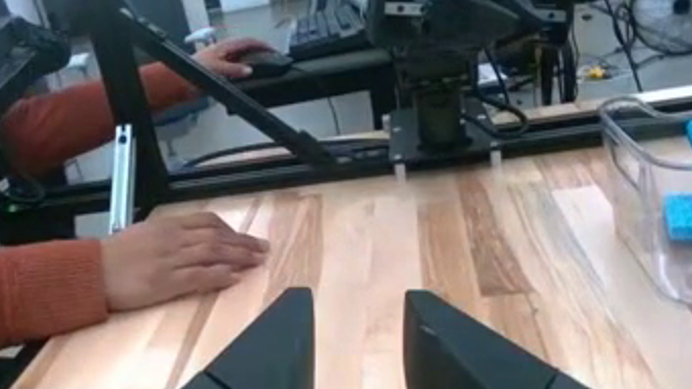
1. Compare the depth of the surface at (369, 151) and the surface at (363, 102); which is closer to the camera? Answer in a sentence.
Between the surface at (369, 151) and the surface at (363, 102), the one more in the foreground is the surface at (369, 151).
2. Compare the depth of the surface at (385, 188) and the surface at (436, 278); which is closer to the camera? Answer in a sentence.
Between the surface at (385, 188) and the surface at (436, 278), the one more in the foreground is the surface at (436, 278).
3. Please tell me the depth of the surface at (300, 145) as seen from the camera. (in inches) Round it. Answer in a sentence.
In this image, the depth of the surface at (300, 145) is roughly 26 in.
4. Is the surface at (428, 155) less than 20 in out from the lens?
no
